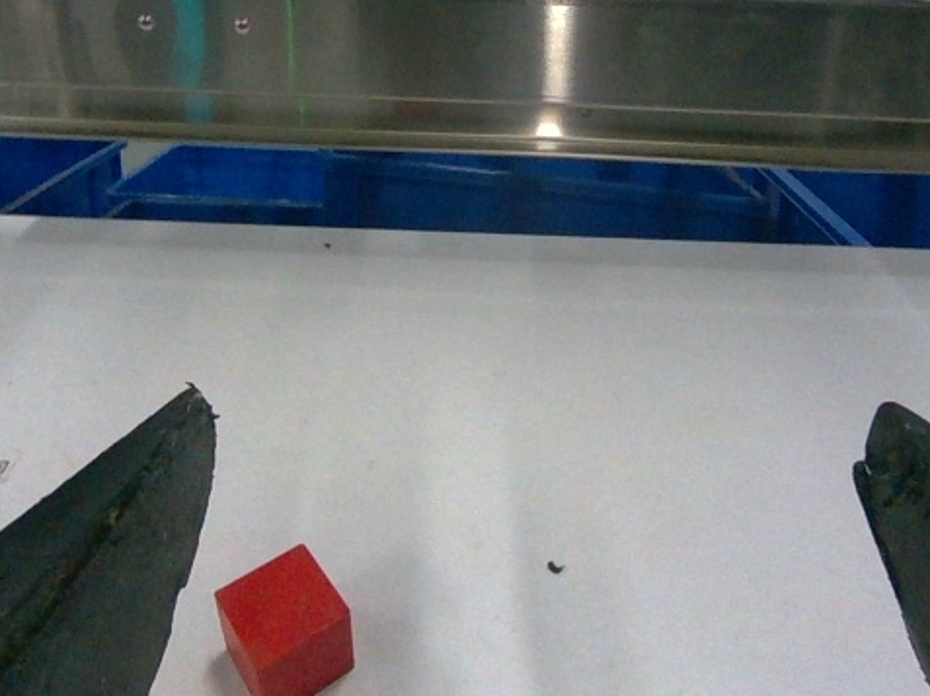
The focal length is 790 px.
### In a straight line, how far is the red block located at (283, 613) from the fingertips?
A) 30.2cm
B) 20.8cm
B

